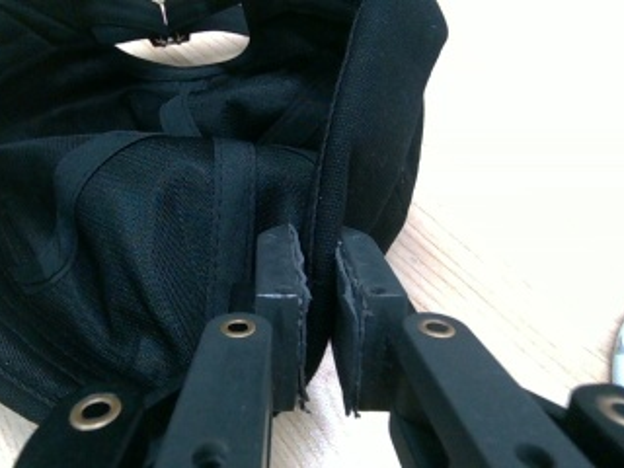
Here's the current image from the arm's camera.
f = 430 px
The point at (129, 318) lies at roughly 11.6 cm from the camera.
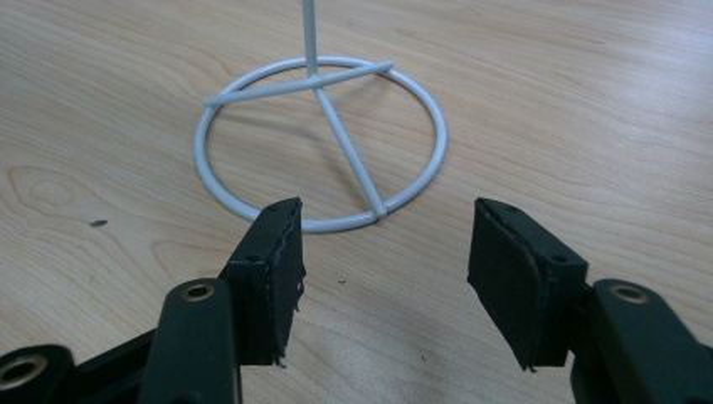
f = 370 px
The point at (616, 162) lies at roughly 19.2 cm from the camera.
